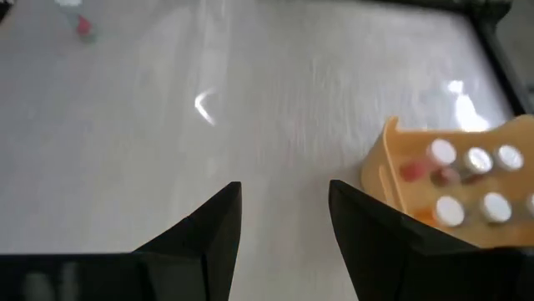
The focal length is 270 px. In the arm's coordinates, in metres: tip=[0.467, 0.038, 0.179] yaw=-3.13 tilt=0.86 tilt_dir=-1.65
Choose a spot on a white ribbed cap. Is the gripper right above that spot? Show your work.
White ribbed cap: pixel (496, 208)
Spot straight below the gripper: (257, 256)
Error right in the picture ≈ 0.212 m
Error up in the picture ≈ 0.036 m
Picture right, in the arm's axes = (cos(yaw), sin(yaw)) = (cos(-3.13), sin(-3.13)) = (-1.000, -0.012)
Picture up, in the arm's axes = (-sin(yaw), cos(yaw)) = (0.012, -1.000)
Move = error right × picture right + error up × picture up = 0.212 × (-1.000, -0.012) + 0.036 × (0.012, -1.000) = (-0.212, -0.039) m
Target = tip + move = (0.467, 0.038) + (-0.212, -0.039) = (0.255, -0.001) m
Distance to move = √((-0.212)² + (-0.039)²) = 0.216 m
Lined up (within 0.02 m)? 0.216 ≥ 0.02, so no
